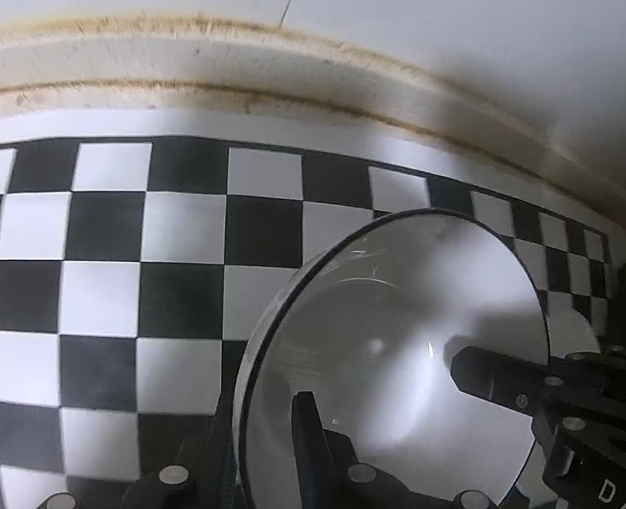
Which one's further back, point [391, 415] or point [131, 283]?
point [131, 283]
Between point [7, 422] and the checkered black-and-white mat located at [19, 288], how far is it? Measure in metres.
about 0.076 m
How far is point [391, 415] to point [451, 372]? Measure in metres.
about 0.033 m
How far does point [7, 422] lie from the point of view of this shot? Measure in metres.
about 0.135 m
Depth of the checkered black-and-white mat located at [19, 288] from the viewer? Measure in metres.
about 0.153 m
